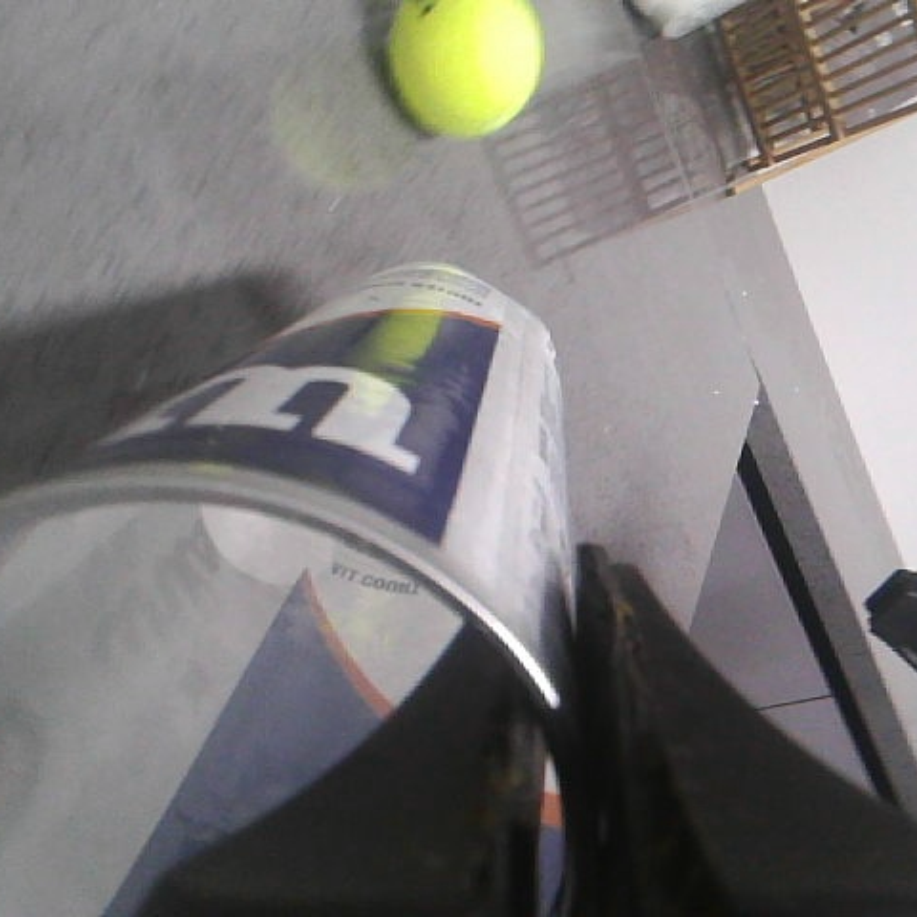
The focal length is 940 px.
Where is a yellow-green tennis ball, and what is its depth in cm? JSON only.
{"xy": [465, 58], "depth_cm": 37.0}
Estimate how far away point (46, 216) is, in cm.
20.5
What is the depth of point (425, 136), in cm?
39.4
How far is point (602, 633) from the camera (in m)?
0.094
